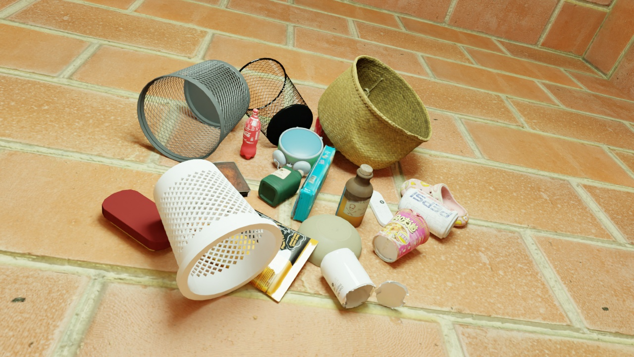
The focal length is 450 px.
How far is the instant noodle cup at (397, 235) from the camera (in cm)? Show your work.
Edge pixels: (422, 217), (381, 259)
True size ≈ 13.2 cm
Size in the image = √((422 − 381)² + (259 − 217)²) = 59 px
Distance = focal length × true size / size in the image = 450 × 13.2 / 59 = 100.7 cm
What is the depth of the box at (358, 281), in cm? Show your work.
Edge pixels: (326, 254), (402, 305)
True size ≈ 18.2 cm
Size in the image = √((402 − 326)² + (305 − 254)²) = 92 px
Distance = focal length × true size / size in the image = 450 × 18.2 / 92 = 89.0 cm
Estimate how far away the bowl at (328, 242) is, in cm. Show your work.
Edge pixels: (297, 231), (357, 231)
True size ≈ 13.3 cm
Size in the image = 357 − 297 = 60 px
Distance = focal length × true size / size in the image = 450 × 13.3 / 60 = 99.8 cm
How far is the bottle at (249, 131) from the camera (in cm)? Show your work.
Edge pixels: (256, 108), (247, 159)
True size ≈ 13.4 cm
Size in the image = √((256 − 247)² + (159 − 108)²) = 52 px
Distance = focal length × true size / size in the image = 450 × 13.4 / 52 = 116.0 cm
